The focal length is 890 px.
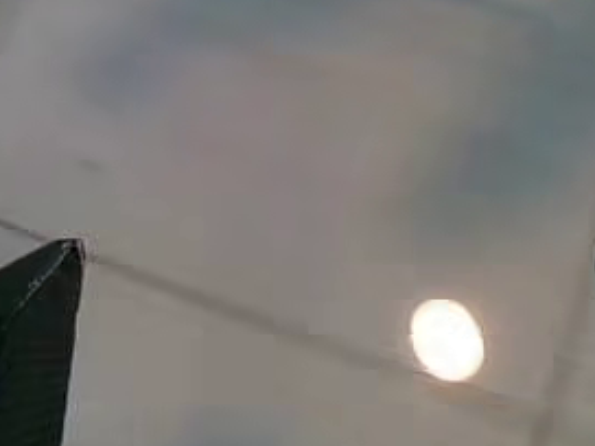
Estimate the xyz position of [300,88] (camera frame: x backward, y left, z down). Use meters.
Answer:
(-0.803, -0.003, -0.124)

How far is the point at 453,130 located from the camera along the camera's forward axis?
789 millimetres

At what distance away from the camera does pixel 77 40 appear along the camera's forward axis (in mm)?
816

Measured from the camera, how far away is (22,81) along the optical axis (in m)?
0.811

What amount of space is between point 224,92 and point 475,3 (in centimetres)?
24.8

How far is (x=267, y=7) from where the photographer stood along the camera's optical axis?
0.818 metres

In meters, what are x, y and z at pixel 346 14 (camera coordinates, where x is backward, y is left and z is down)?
(-0.815, -0.046, -0.196)

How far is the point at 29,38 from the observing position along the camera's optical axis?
2.685 feet

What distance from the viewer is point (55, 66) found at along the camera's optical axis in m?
0.812

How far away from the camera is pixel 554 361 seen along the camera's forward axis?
0.707 m

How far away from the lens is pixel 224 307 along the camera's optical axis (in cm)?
74.0

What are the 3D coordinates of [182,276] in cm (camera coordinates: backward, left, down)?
(-75.3, 9.8, 4.4)

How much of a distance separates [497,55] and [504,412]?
1.037ft

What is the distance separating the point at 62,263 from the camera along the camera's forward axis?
4.20 inches
